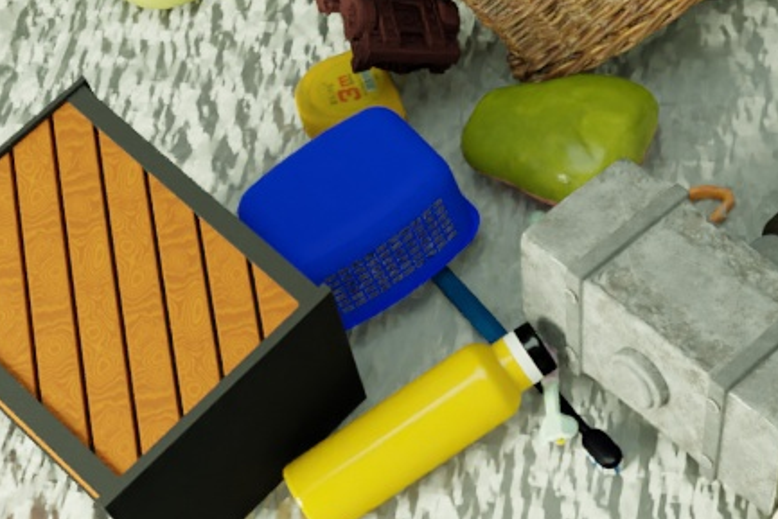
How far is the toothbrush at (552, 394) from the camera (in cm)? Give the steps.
Edge pixels: (432, 279), (614, 472)
Actual size across the view ~ 14.0 cm
Apparent size = sqrt((614 - 432)**2 + (472 - 279)**2) = 265 px
Focal length ~ 1650 px
Distance = focal length * actual size / apparent size = 1650 * 14.0 / 265 = 87.2 cm
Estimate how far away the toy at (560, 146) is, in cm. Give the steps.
Edge pixels: (462, 153), (658, 122)
Actual size across the view ~ 11.1 cm
Apparent size = sqrt((658 - 462)**2 + (153 - 122)**2) = 198 px
Distance = focal length * actual size / apparent size = 1650 * 11.1 / 198 = 92.5 cm
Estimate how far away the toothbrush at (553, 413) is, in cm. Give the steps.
Edge pixels: (535, 214), (559, 448)
Actual size across the view ~ 12.4 cm
Apparent size = sqrt((559 - 535)**2 + (448 - 214)**2) = 235 px
Distance = focal length * actual size / apparent size = 1650 * 12.4 / 235 = 87.1 cm
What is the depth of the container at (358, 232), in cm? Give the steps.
Edge pixels: (300, 146), (430, 281)
Actual size across the view ~ 10.2 cm
Apparent size = sqrt((430 - 300)**2 + (281 - 146)**2) = 187 px
Distance = focal length * actual size / apparent size = 1650 * 10.2 / 187 = 90.0 cm
